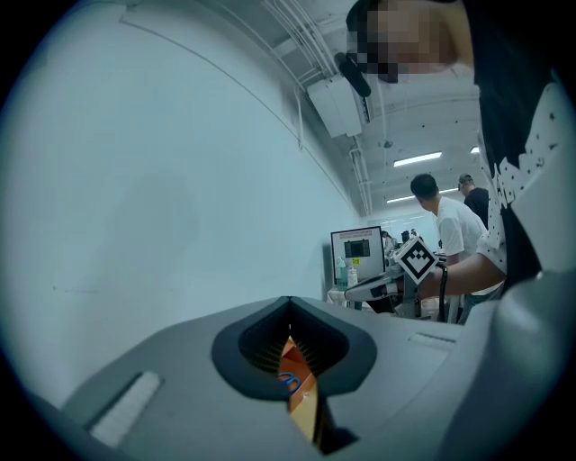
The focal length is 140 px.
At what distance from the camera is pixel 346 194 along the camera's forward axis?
3.253 meters

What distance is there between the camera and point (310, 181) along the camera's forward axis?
1245mm

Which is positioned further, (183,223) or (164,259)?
(183,223)

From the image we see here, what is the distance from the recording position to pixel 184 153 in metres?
0.371

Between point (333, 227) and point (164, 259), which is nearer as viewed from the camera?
point (164, 259)

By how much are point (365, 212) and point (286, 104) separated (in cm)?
563.9

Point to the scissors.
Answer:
(290,383)

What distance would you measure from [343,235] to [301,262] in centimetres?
46.9

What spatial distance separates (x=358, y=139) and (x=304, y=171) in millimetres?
1772

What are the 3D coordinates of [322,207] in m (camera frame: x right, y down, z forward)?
(0.379, -0.235, 1.425)

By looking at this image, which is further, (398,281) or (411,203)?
(411,203)

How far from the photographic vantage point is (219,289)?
1.373 ft

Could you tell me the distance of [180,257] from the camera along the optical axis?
33.7 centimetres

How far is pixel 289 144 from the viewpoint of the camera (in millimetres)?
1017

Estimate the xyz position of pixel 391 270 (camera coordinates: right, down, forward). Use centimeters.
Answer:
(21.8, 8.6, 23.7)

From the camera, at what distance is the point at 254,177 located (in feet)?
2.119

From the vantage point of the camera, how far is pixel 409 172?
3.767 metres

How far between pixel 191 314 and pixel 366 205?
18.861 ft
